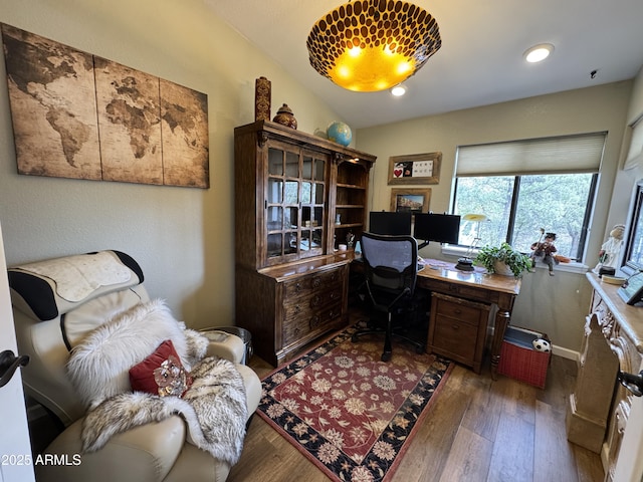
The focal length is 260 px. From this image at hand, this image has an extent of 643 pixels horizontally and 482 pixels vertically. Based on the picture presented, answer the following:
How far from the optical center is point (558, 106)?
2.25 meters

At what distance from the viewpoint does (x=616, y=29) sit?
161 cm

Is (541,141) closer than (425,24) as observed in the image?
No

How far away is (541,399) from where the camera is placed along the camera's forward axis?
6.10ft

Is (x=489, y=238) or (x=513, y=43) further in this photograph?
(x=489, y=238)

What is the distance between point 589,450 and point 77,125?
3416mm

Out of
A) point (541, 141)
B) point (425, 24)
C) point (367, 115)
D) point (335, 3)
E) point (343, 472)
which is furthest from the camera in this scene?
point (367, 115)

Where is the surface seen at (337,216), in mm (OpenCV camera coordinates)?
(189, -299, 3145)

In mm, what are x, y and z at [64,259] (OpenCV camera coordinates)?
(-1308, 95, 1320)

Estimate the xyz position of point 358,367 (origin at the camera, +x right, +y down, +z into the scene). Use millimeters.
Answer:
(302, 1038, 2133)

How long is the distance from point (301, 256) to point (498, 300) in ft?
5.48

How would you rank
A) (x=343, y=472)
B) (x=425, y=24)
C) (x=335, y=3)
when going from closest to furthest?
(x=425, y=24) → (x=343, y=472) → (x=335, y=3)

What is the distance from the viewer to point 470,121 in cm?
267

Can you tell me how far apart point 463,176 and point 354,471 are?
2755 millimetres

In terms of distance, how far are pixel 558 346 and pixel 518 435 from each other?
132 cm

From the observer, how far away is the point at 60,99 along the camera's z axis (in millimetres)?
1388

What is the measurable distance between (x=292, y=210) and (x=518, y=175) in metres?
2.21

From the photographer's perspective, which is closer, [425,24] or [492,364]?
[425,24]

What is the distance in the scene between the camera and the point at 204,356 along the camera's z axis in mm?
1516

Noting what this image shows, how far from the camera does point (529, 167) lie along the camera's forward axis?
244cm

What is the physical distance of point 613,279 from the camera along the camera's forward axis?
4.95 feet

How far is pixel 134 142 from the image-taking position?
5.46 ft

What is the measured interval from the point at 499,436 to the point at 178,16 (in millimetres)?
3419
